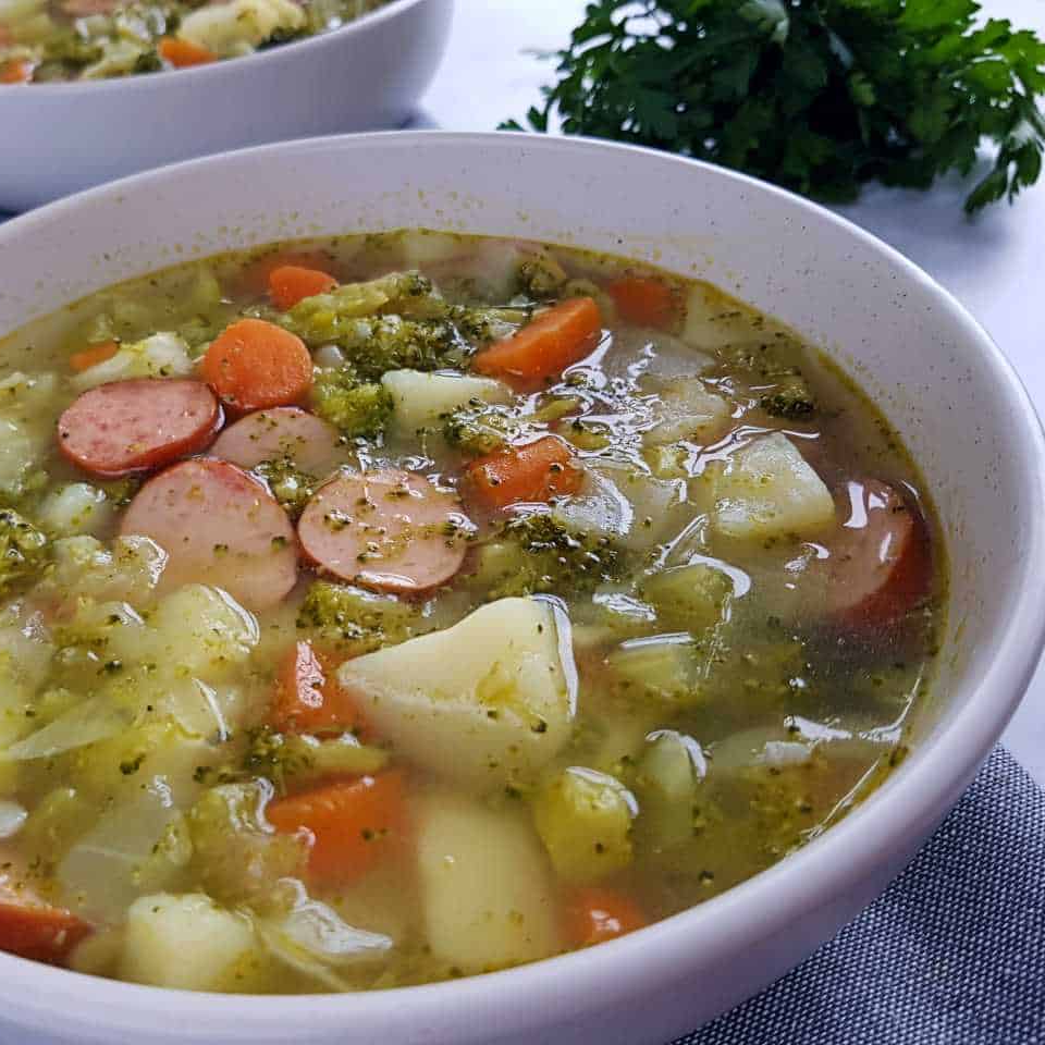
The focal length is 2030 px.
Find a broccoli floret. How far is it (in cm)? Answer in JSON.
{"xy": [548, 558], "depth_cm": 29.3}
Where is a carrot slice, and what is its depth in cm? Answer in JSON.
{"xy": [345, 824], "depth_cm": 26.3}
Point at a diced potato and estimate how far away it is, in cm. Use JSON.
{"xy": [471, 692], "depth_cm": 27.0}
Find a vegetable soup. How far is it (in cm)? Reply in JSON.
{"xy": [359, 616], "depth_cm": 28.7}
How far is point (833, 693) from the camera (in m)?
0.273
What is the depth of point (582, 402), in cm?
32.5
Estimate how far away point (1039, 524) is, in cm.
25.4
